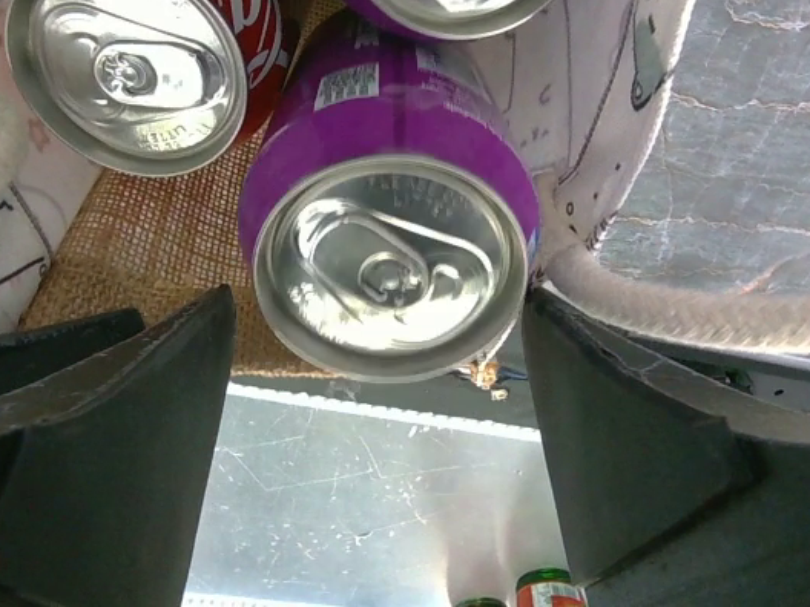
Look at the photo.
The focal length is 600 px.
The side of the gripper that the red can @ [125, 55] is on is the left.
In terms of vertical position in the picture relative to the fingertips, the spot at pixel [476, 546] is further down.
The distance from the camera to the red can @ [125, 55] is 12.9 cm.
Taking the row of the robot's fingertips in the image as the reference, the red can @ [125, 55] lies above it.
